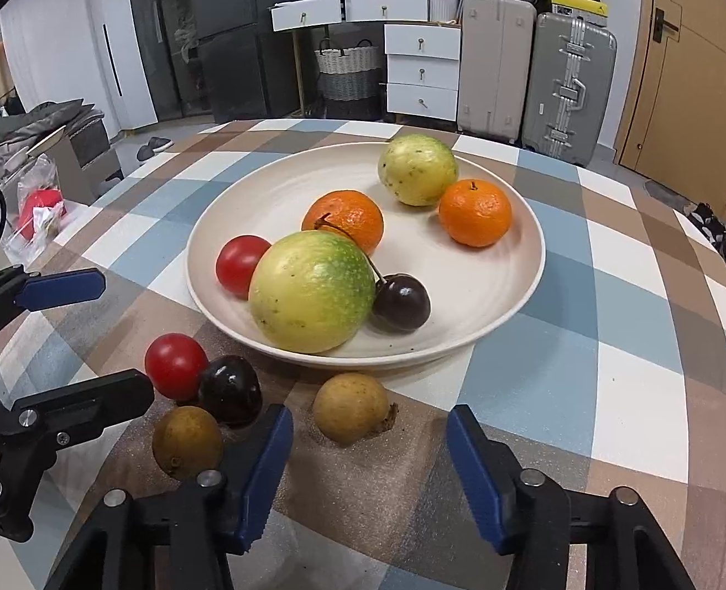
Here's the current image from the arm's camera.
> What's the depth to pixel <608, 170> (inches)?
53.3 in
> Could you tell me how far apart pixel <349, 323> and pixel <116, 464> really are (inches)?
5.0 in
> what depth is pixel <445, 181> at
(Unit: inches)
7.5 in
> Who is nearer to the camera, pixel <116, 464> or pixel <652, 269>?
pixel <116, 464>
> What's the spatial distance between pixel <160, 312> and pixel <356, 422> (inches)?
5.5 in
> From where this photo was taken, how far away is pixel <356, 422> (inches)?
4.2 in
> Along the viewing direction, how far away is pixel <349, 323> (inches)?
4.9 in
